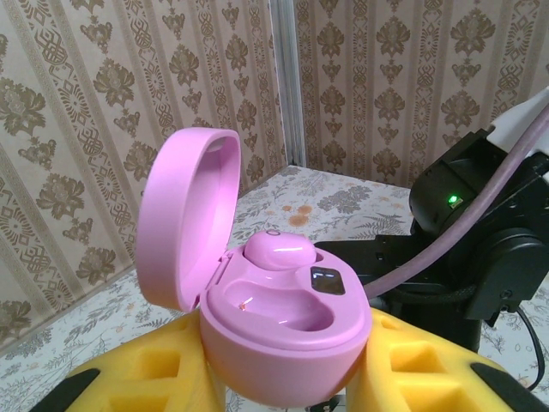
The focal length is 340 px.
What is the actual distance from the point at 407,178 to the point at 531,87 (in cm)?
28.7

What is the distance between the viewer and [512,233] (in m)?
0.17

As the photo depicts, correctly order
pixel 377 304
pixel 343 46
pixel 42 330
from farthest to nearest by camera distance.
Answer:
pixel 343 46
pixel 42 330
pixel 377 304

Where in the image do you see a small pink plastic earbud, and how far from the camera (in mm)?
(279, 251), 91 mm

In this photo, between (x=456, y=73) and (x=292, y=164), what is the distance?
45.6 centimetres

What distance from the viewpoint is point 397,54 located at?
66.6 cm

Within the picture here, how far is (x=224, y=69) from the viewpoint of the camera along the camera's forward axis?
695 mm

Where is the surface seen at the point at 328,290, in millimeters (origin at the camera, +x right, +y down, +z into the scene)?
(12, 20, 80)

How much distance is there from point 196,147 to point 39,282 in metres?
0.58

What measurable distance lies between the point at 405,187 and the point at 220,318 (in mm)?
794

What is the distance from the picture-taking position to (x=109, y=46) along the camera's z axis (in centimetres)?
51.1

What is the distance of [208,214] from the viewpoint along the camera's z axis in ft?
0.32

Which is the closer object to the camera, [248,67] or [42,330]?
[42,330]

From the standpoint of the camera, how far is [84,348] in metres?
0.45

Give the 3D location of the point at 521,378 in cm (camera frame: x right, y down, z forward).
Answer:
(25.9, 18.2, 35.1)

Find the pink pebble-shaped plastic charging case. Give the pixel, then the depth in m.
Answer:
(287,339), 0.060 m

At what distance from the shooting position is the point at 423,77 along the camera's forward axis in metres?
0.66

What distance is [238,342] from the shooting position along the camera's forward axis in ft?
0.20

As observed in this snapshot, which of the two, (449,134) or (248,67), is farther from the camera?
(248,67)
